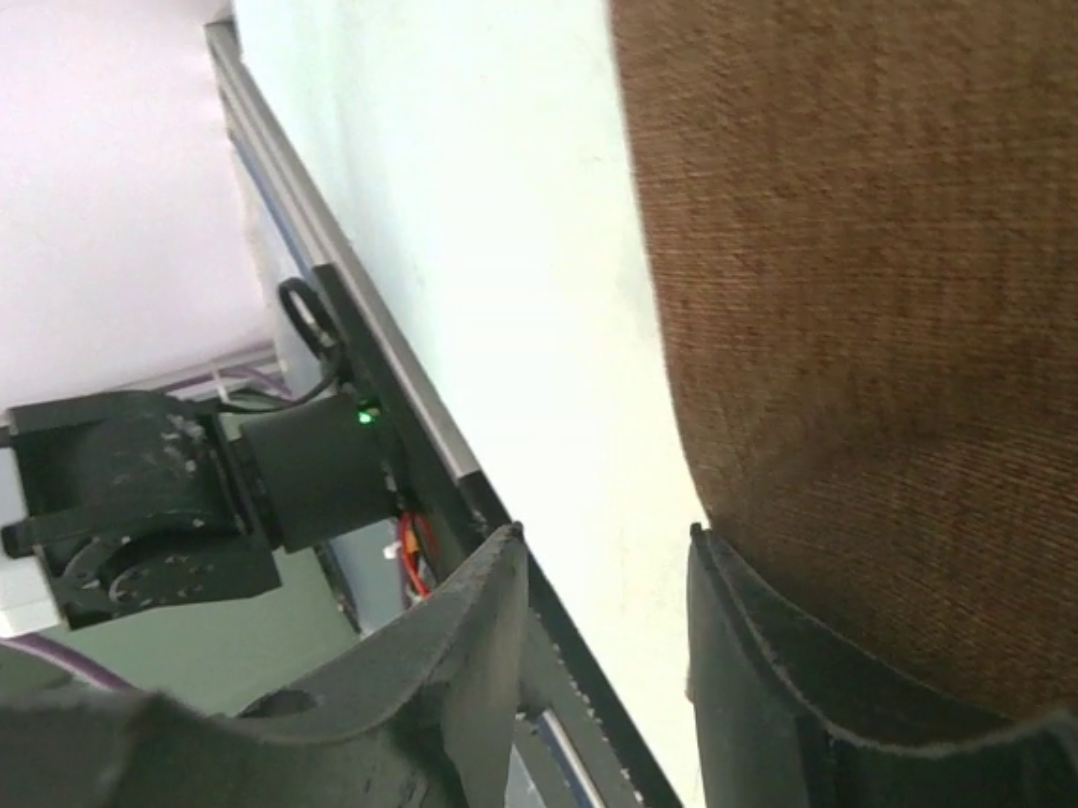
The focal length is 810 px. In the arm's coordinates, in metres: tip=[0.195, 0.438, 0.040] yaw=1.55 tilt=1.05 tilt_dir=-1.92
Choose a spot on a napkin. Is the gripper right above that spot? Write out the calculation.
Napkin: at (1033, 336)
Spot straight below the gripper: (698, 504)
Offset right in the picture ~ 0.053 m
Offset up in the picture ~ 0.059 m
Picture right, in the arm's axes = (cos(yaw), sin(yaw)) = (cos(1.55), sin(1.55)) = (0.021, 1.000)
Picture up, in the arm's axes = (-sin(yaw), cos(yaw)) = (-1.000, 0.021)
Move = offset right * picture right + offset up * picture up = 0.053 * (0.021, 1.000) + 0.059 * (-1.000, 0.021) = (-0.058, 0.054) m
Target = tip + move = (0.195, 0.438) + (-0.058, 0.054) = (0.137, 0.492) m
Distance to move = sqrt((-0.058)**2 + 0.054**2) = 0.079 m
Lined up (within 0.02 m)? 0.079 >= 0.02, so no
